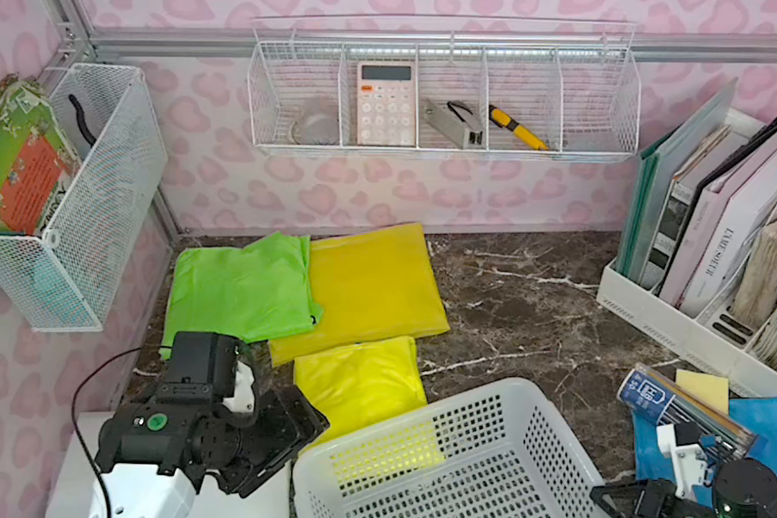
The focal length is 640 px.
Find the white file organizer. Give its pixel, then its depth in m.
(734, 225), 0.907 m
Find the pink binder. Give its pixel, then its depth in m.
(734, 212), 0.903 m
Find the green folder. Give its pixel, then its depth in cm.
(660, 158), 88.2 cm
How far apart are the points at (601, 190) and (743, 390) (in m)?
0.440
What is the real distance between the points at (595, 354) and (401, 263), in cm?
37.2
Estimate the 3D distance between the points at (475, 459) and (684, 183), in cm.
50.2
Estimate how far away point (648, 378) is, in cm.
94.1
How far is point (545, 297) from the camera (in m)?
1.134
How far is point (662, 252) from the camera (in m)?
1.036
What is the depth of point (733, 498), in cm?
59.8
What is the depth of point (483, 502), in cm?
88.1
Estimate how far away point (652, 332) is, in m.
1.063
